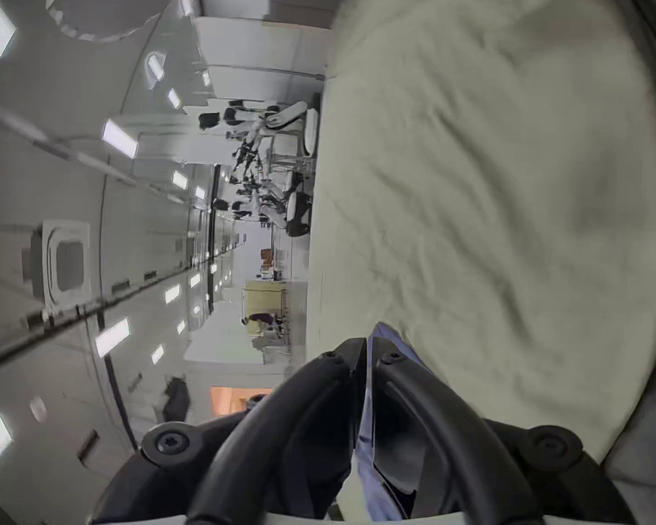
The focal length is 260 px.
**Question:** Depth to the spot at pixel (194,107), please.
**Answer:** 121.6 in

**Question:** Quick one: the spot at pixel (505,47) nearer the lens than the spot at pixel (344,132)? Yes or no?
**Answer:** Yes

**Question:** So how far away from us is the spot at pixel (467,326) in this picture?
**Answer:** 8.7 in

**Question:** From where the camera sits, does the spot at pixel (313,76) lie nearer than the spot at pixel (549,201)? Yes or no?
**Answer:** No

